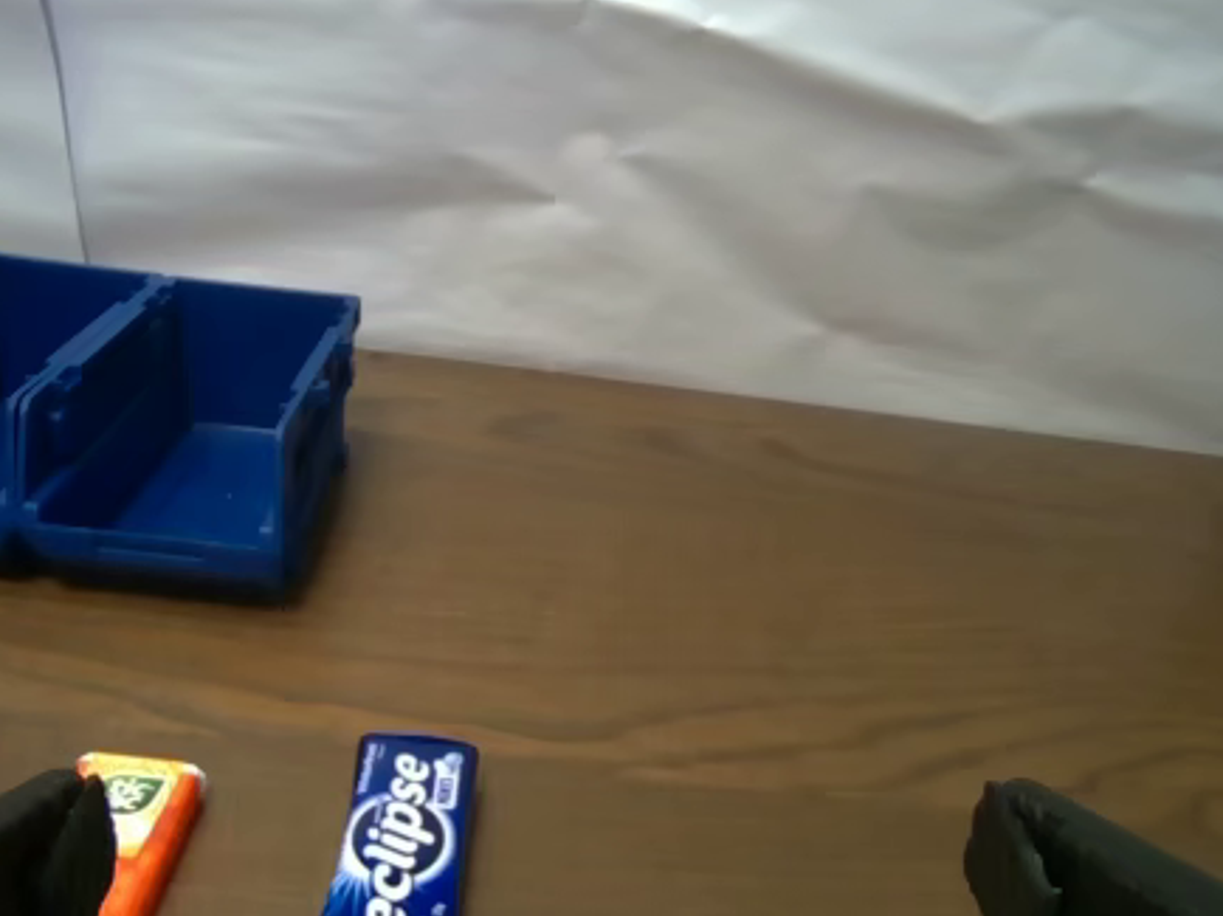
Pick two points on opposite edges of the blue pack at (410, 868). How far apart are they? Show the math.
Physical span ≈ 3.4 cm
Opposite edges: (338, 861), (461, 874)
Apparent span = √((461 − 338)² + (874 − 861)²) = 124 px
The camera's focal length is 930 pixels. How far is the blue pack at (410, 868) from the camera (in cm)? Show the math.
Depth = focal length × physical span ÷ apparent span = 930 × 3.4 ÷ 124 = 25.5 cm
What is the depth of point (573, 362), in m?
0.624
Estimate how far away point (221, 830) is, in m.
0.287
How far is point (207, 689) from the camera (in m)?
0.337
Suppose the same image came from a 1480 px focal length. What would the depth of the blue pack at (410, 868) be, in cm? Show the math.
Depth = focal length × physical span ÷ apparent span = 1480 × 3.4 ÷ 124 = 40.6 cm
